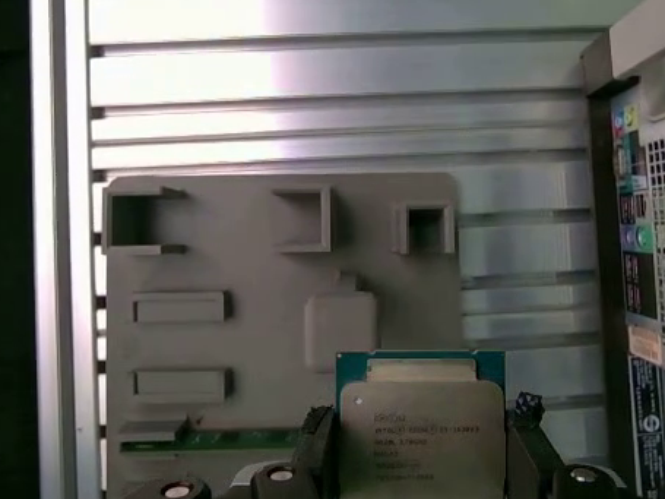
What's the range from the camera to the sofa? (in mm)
I don't see any sofa in this image.

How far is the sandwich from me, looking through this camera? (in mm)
This image doesn't seem to have a sandwich in it.

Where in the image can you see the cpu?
<420, 445>

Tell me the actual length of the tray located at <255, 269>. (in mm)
222 mm

